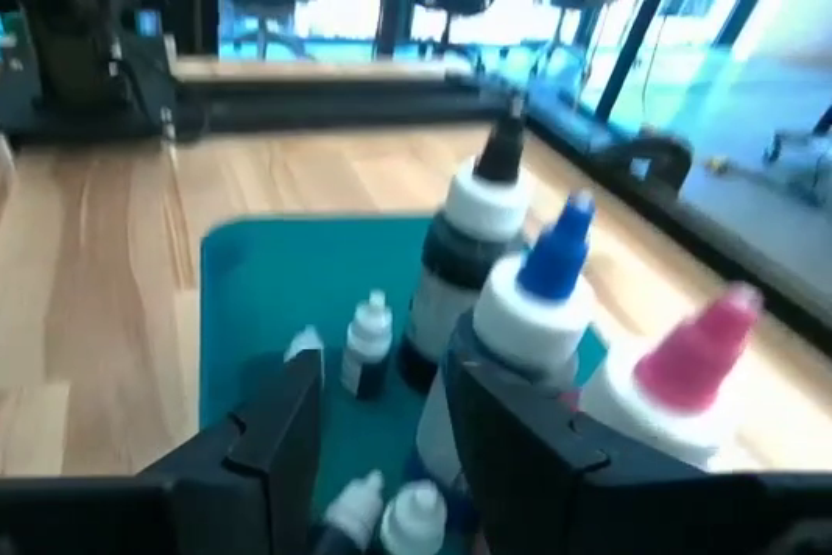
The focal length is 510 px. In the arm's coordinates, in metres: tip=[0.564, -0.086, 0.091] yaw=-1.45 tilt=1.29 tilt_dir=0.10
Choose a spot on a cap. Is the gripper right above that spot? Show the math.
Cap: at (557, 258)
Going straight down, the gripper lands at: (363, 536)
Gap right in the picture ≈ 0.038 m
Gap up in the picture ≈ 0.023 m
Picture right, in the arm's axes = (cos(yaw), sin(yaw)) = (cos(-1.45), sin(-1.45)) = (0.121, -0.993)
Picture up, in the arm's axes = (-sin(yaw), cos(yaw)) = (0.993, 0.121)
Move = gap right · picture right + gap up · picture up = 0.038 · (0.121, -0.993) + 0.023 · (0.993, 0.121) = (0.027, -0.035) m
Goal = tip + move = (0.564, -0.086) + (0.027, -0.035) = (0.591, -0.121) m
Distance to move = √(0.027² + (-0.035)²) = 0.044 m
Lined up (within 0.02 m)? 0.044 ≥ 0.02, so no
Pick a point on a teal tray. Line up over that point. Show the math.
Teal tray: at (290, 267)
Going straight down, the gripper lands at: (363, 536)
Gap right in the picture ≈ -0.030 m
Gap up in the picture ≈ 0.093 m
Picture right, in the arm's axes = (cos(yaw), sin(yaw)) = (cos(-1.45), sin(-1.45)) = (0.121, -0.993)
Picture up, in the arm's axes = (-sin(yaw), cos(yaw)) = (0.993, 0.121)
Move = gap right · picture right + gap up · picture up = -0.030 · (0.121, -0.993) + 0.093 · (0.993, 0.121) = (0.089, 0.041) m
Goal = tip + move = (0.564, -0.086) + (0.089, 0.041) = (0.653, -0.045) m
Distance to move = √(0.089² + 0.041²) = 0.098 m
Lined up to begin with (within 0.02 m)? 0.098 ≥ 0.02, so no
